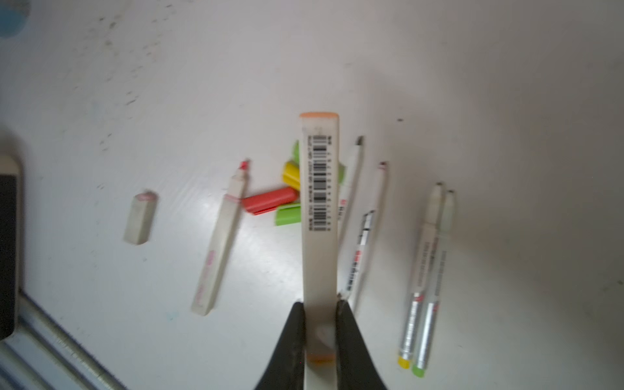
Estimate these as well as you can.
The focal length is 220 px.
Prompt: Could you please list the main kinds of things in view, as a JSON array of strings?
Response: ["gripper fingers", "pens", "small coloured pieces", "small whitish-grey piece", "white surface", "dark object at the left edge", "metallic rods"]

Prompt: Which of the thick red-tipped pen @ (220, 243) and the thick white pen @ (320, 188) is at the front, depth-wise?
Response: That's the thick white pen.

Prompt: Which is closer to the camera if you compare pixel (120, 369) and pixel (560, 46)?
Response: Pixel (560, 46) is closer.

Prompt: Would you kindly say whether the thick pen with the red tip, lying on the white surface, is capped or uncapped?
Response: It is uncapped

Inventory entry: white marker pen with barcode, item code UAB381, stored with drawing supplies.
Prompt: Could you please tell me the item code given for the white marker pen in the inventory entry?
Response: The item code for the white marker pen is UAB381.

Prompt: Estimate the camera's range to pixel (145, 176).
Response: It's 7 in away.

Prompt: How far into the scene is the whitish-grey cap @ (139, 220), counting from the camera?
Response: It's about 7 in away.

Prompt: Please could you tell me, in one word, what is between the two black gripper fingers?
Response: Pen

